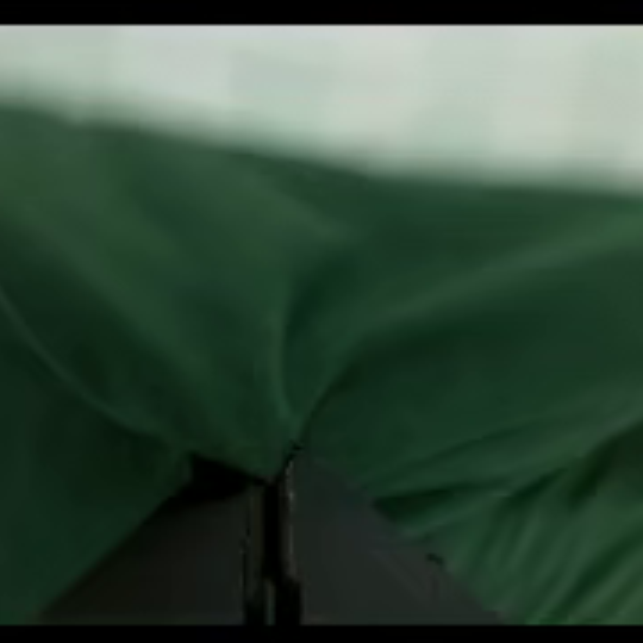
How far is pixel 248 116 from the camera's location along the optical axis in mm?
288

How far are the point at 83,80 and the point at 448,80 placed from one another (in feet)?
0.459

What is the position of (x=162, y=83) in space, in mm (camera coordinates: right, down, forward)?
(-50, -75, 270)

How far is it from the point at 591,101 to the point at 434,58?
0.279ft

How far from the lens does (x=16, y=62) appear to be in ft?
0.803

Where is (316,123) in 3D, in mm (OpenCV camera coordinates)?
(-2, -70, 302)

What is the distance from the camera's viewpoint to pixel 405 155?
325 millimetres

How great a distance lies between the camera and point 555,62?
0.353m

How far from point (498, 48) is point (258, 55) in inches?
4.09

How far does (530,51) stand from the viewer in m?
0.345

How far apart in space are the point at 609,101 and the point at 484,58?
72 mm

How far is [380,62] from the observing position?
0.311 m

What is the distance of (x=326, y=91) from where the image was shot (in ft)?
0.991

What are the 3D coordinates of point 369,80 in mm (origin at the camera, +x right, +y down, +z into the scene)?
(17, -86, 310)

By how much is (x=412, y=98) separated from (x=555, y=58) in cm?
7.2

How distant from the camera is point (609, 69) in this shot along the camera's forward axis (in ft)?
1.212

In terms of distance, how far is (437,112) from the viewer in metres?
0.329
